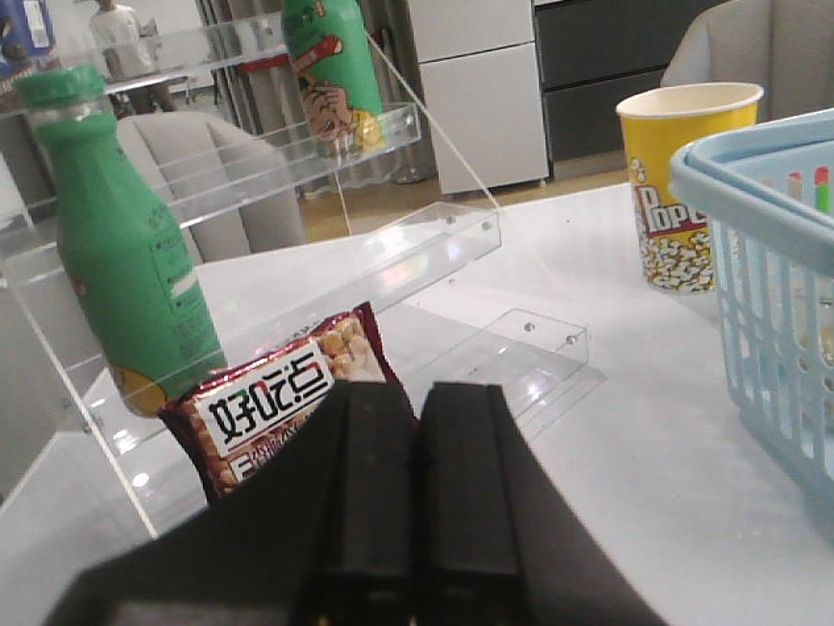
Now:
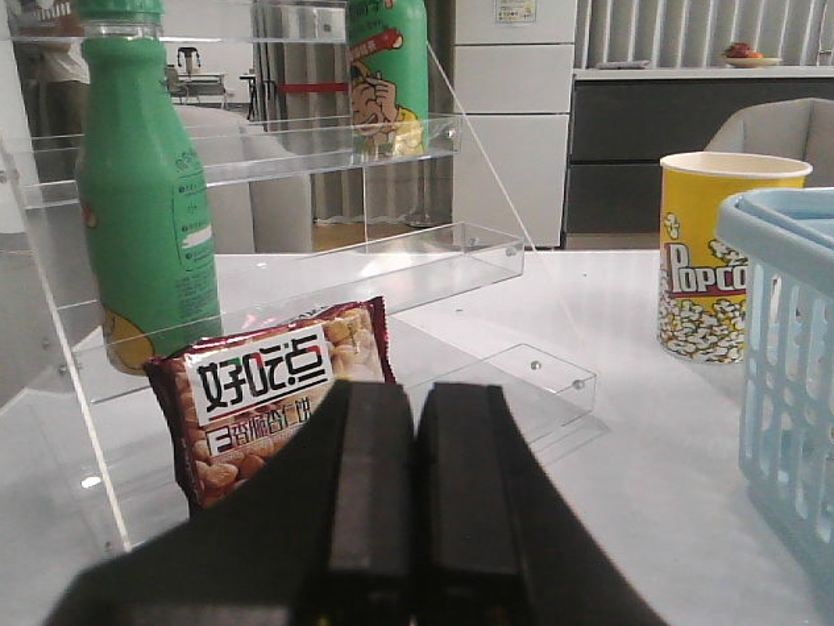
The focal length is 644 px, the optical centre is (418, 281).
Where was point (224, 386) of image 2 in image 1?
[236, 418]
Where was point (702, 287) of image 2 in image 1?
[676, 224]
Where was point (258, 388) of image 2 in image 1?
[268, 412]
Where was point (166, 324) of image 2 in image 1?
[172, 369]
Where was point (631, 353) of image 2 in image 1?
[620, 296]
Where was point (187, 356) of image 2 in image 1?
[197, 397]
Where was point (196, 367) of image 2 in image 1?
[207, 405]
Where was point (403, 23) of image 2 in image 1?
[340, 26]
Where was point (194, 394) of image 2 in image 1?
[210, 431]
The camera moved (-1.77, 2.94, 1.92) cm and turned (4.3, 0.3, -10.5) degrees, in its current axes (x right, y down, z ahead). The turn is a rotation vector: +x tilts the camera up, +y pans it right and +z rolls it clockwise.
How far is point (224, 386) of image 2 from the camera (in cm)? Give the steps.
In image 1: (236, 418)
Lens distortion: small
Without the rotation = (236, 418) rotated by (-4.3, -0.3, 10.5) degrees = (202, 433)
Shift in y = 433 - 386 = 47 px
Pixels from centre = 433 - 281 = 152 px
Depth = (focal length * move down - pixels from centre * move ahead) / shift = (644 * 2.94 - 152 * 1.92) / 47 = (1893.36 - 291.84) / 47 = 1601.52 / 47 = 34.1 cm
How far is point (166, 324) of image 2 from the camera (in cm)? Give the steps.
In image 1: (172, 369)
Lens distortion: small
Without the rotation = (172, 369) rotated by (-4.3, -0.3, 10.5) degrees = (149, 371)
Shift in y = 371 - 324 = 47 px
Pixels from centre = 371 - 281 = 90 px
Depth = (focal length * move down - pixels from centre * move ahead) / shift = (644 * 2.94 - 90 * 1.92) / 47 = (1893.36 - 172.8) / 47 = 1720.56 / 47 = 36.6 cm
